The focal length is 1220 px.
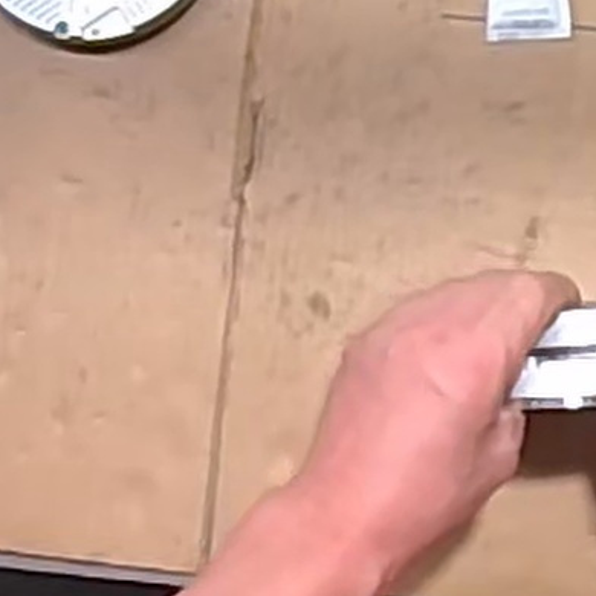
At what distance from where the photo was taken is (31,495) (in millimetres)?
644

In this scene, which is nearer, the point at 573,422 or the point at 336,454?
the point at 336,454

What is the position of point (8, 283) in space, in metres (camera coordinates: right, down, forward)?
(-0.152, -0.008, 0.644)

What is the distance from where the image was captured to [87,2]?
0.633 meters

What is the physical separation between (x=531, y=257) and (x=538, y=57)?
4.14 inches

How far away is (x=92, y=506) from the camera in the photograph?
64.3cm

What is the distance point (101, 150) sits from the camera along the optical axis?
648mm

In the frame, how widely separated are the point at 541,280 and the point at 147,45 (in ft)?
0.889

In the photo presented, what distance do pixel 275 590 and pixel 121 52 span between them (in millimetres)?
323

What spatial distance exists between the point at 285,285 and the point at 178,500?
0.405 ft

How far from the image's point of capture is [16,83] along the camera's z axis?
646 millimetres

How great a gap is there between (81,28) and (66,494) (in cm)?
24.2

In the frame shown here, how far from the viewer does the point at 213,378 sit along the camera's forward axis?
2.112 feet

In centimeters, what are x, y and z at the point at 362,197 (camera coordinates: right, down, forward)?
(3.4, -5.3, 63.8)

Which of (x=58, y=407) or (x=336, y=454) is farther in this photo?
(x=58, y=407)

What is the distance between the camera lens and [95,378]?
25.33 inches

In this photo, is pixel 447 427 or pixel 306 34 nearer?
pixel 447 427

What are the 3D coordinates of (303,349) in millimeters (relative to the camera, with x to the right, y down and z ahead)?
(3, 26, 642)

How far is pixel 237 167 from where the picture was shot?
64.4cm

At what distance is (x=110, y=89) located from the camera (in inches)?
25.52

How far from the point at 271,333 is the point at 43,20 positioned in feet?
0.672
